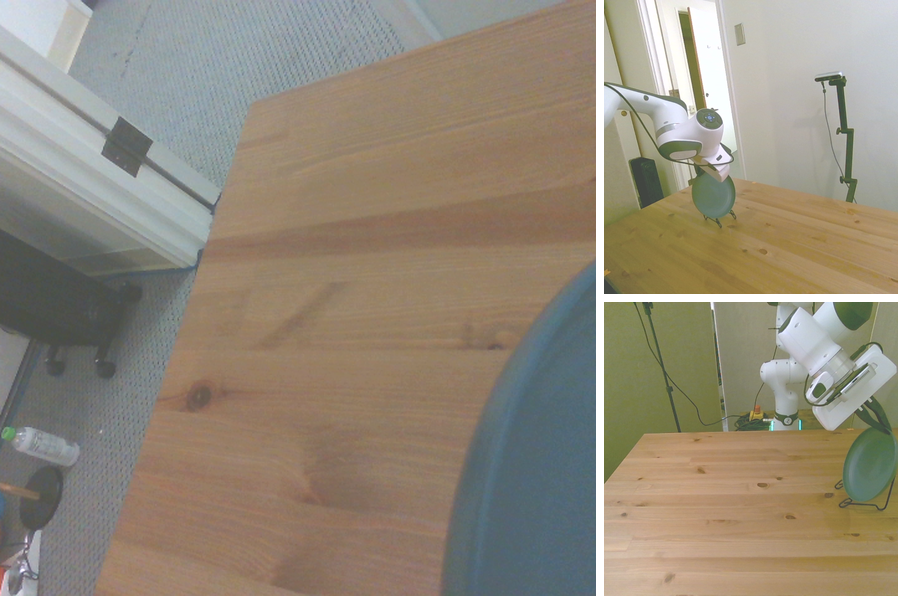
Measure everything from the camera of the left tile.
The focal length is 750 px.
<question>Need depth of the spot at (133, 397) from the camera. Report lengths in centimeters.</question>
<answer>172.5</answer>
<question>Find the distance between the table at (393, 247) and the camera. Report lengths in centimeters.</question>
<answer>46.5</answer>
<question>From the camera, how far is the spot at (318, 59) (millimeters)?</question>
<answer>1917</answer>
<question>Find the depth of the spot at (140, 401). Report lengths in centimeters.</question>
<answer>170.1</answer>
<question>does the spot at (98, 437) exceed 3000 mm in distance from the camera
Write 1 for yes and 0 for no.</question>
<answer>0</answer>
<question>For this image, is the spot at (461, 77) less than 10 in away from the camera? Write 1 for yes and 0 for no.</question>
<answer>0</answer>
